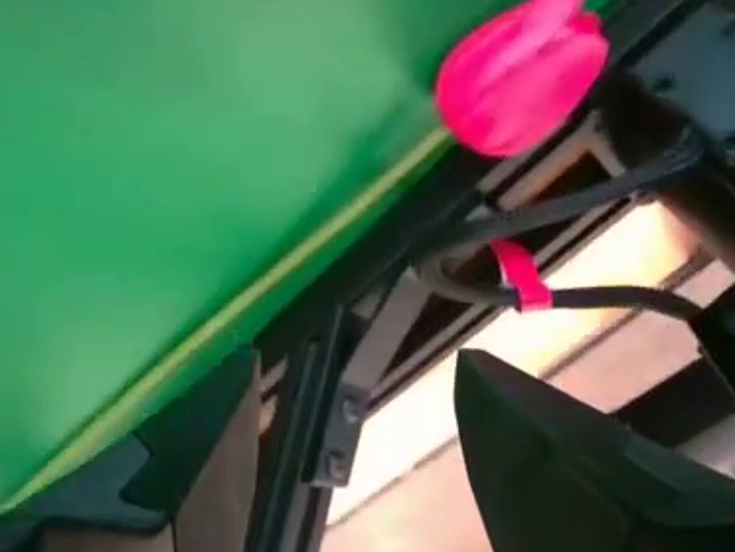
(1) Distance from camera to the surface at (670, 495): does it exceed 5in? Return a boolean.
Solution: false
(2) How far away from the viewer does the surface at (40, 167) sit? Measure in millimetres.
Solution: That's 161mm.
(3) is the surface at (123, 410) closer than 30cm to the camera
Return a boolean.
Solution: true
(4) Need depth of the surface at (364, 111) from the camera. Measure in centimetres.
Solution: That's 18.6cm.
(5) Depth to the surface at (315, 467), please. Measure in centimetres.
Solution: About 21.2cm from the camera.
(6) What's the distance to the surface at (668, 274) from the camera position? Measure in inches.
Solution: Close to 13.2in.
